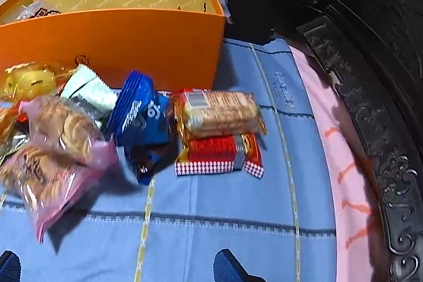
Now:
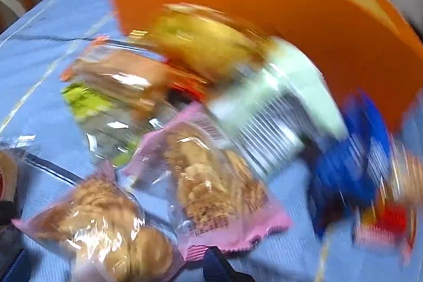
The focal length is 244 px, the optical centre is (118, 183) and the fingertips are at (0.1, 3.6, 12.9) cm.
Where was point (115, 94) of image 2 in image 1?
out of view
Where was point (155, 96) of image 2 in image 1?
[6, 130]
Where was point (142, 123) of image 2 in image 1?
[3, 149]
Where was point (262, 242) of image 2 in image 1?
[93, 199]
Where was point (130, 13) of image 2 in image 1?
out of view
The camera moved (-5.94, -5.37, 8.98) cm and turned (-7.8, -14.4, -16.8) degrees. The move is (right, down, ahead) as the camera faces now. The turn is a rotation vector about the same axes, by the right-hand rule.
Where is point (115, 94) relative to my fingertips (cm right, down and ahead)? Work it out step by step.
In image 1: out of view, so can't triangulate
Depth ~ 16.9 cm
Right of the camera ~ -0.2 cm
Down from the camera ~ -6.5 cm
From the fingertips = (right, down, depth) - fingertips = (-0.2, -6.5, 16.9) - (0.1, 3.6, 12.9) = (-0.3, -10.1, 4.0) cm
If I closed now, would that point be between the fingertips? no
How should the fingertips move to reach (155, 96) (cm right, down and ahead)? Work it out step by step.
In image 1: (6, 130)
Lens distortion: too large to triangulate
Depth ~ 15.5 cm
Right of the camera ~ 2.5 cm
Down from the camera ~ -5.8 cm
From the fingertips = (right, down, depth) - fingertips = (2.5, -5.8, 15.5) - (0.1, 3.6, 12.9) = (2.4, -9.4, 2.6) cm
If I closed now, would that point be between the fingertips? no
